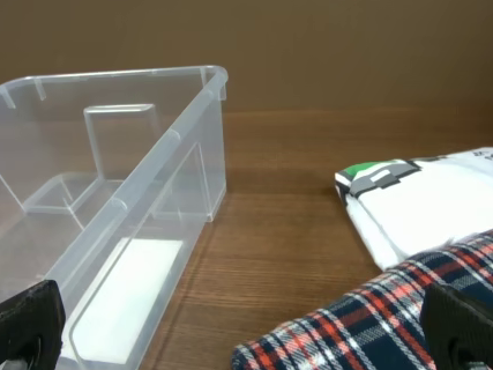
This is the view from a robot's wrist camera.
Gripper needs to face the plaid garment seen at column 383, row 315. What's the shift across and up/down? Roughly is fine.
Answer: 0.07 metres right and 0.09 metres down.
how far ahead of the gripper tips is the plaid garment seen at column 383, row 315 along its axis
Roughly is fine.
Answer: 0.08 metres.
